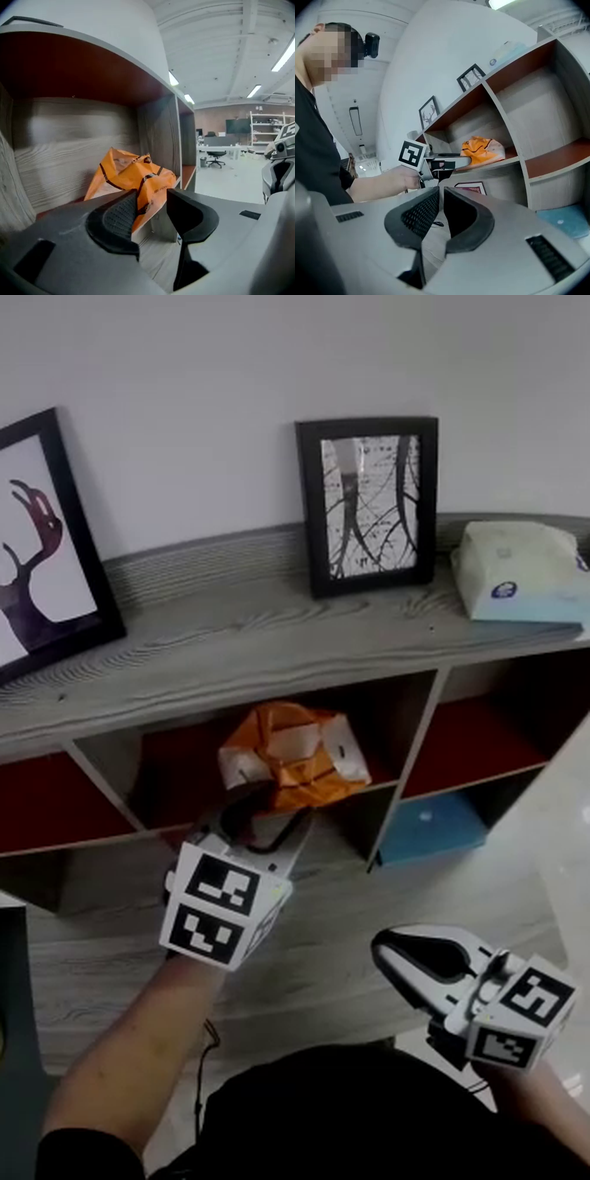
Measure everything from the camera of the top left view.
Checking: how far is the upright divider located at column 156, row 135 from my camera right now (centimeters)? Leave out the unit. 23.4
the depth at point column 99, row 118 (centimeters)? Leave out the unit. 17.9
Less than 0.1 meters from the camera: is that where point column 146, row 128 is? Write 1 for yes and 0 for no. 0
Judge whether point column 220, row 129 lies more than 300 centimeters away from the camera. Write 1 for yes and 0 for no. 1
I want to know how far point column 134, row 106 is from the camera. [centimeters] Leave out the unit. 24.7
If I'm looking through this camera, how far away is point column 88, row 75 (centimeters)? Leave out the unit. 8.7
